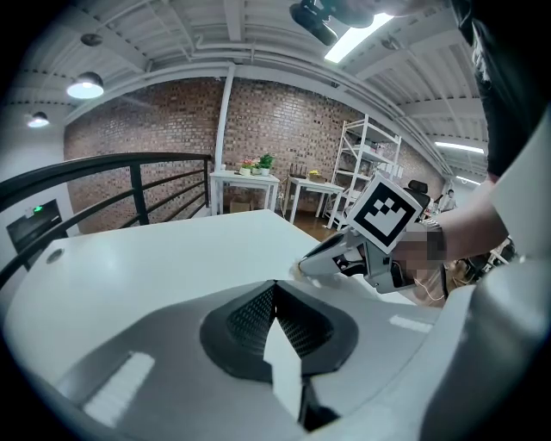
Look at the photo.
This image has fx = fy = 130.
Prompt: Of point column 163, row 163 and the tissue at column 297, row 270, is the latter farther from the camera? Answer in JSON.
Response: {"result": false}

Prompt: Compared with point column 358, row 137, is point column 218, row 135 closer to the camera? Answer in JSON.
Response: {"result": true}

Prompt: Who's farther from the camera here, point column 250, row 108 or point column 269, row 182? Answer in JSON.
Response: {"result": "point column 250, row 108"}

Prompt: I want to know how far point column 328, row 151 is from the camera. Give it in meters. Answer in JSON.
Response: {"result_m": 2.31}

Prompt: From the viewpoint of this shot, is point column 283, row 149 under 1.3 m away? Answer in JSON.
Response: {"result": false}

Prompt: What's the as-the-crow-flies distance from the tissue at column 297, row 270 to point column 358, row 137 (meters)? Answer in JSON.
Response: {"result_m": 3.21}

